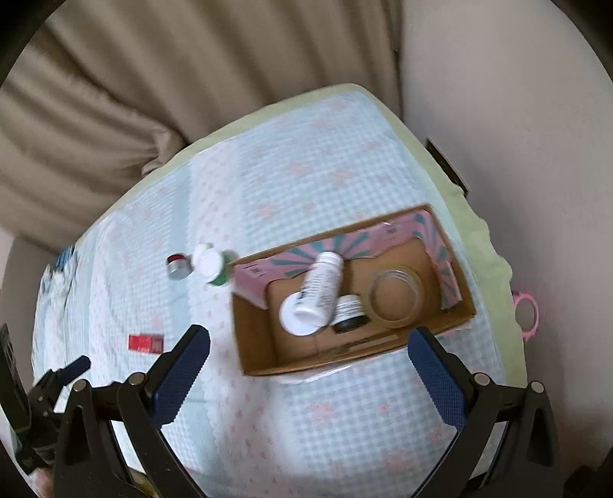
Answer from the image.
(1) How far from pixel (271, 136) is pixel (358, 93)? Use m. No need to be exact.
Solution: It comes to 0.29 metres.
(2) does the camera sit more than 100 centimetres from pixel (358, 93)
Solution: no
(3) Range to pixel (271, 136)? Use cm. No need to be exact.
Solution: Its depth is about 57 centimetres.
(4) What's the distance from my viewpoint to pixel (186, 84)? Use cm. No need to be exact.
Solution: The camera is 52 centimetres from pixel (186, 84).
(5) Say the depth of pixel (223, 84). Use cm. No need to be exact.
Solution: 57 centimetres or so.
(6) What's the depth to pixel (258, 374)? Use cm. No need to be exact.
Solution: Around 28 centimetres.
